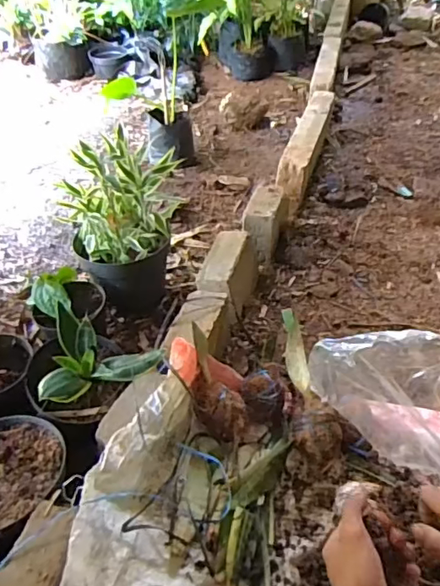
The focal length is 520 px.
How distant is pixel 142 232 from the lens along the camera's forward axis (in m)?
1.091

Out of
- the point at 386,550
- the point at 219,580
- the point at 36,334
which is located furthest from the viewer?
the point at 36,334

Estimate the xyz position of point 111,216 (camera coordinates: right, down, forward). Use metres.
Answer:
(-0.234, -0.167, 1.107)

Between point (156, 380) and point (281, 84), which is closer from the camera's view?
point (156, 380)

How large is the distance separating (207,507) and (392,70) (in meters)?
2.238

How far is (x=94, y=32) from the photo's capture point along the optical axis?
239.5 cm

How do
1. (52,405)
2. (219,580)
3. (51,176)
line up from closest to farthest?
1. (219,580)
2. (52,405)
3. (51,176)

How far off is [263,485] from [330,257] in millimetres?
680

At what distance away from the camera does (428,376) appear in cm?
94.0

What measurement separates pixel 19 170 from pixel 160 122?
21.22 inches

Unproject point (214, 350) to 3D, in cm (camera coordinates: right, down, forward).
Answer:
(-1.3, 10.3, 96.9)

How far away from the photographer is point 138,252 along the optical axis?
3.510ft

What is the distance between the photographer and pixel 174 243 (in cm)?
142.3

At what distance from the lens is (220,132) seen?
6.579 feet

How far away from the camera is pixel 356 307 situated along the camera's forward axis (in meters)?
1.209

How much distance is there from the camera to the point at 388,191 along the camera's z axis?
1.604 m

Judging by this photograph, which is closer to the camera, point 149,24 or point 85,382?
point 85,382

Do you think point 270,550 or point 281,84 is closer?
point 270,550

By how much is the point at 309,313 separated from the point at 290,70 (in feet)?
5.912

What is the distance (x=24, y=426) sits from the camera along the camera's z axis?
2.761 feet

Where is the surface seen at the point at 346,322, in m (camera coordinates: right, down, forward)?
(0.276, 0.060, 1.175)

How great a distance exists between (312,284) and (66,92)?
1.692 metres

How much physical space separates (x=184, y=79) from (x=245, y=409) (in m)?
1.839
